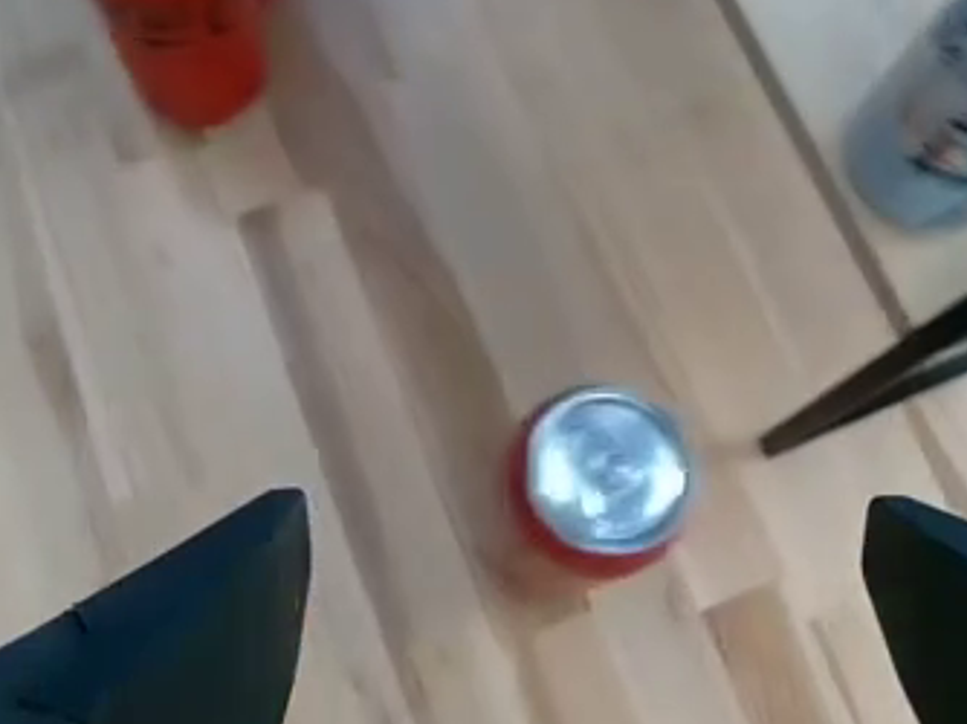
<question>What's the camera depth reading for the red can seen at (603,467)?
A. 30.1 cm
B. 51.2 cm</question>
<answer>A. 30.1 cm</answer>
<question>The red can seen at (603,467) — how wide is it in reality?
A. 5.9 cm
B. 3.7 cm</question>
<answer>A. 5.9 cm</answer>
